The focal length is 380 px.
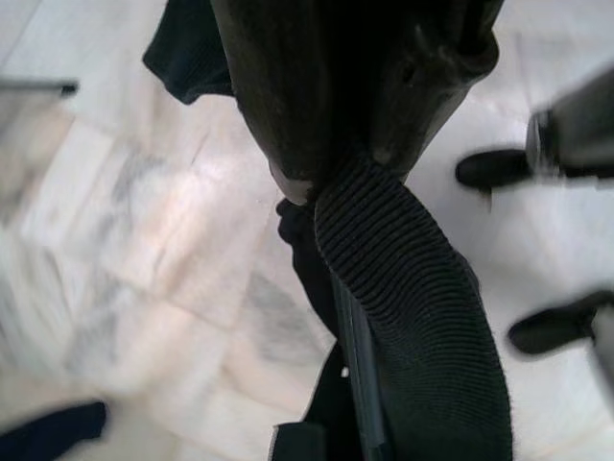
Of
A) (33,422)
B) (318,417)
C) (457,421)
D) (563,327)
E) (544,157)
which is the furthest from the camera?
(33,422)

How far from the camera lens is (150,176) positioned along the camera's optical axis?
82.2 centimetres

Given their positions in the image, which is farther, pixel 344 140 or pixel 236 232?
pixel 236 232

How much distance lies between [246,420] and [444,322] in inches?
32.76

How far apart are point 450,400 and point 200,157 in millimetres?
774

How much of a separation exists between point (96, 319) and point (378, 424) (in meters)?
0.920

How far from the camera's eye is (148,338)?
848mm

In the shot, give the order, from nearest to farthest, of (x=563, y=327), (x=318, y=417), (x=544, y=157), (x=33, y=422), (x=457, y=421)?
(x=457, y=421), (x=318, y=417), (x=544, y=157), (x=563, y=327), (x=33, y=422)

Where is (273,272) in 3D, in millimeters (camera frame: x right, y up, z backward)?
(-66, -69, -768)

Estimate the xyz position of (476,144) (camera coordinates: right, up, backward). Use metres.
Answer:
(0.292, 0.161, -0.654)

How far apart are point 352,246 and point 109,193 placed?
0.900 m

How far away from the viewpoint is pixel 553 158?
1.191ft

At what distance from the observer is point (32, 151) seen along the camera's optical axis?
89.3 centimetres

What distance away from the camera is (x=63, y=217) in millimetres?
882

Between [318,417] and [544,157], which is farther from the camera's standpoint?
[544,157]

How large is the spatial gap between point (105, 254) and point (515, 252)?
84.1cm

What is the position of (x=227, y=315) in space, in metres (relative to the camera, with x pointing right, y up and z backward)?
(-0.165, -0.161, -0.797)

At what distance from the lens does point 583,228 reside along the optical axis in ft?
2.041

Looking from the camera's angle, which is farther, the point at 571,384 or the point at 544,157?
the point at 571,384

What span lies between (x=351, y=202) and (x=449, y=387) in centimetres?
4.8

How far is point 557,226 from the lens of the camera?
631 millimetres

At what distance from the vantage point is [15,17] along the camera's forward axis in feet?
2.924

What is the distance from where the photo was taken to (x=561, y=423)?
0.653 meters
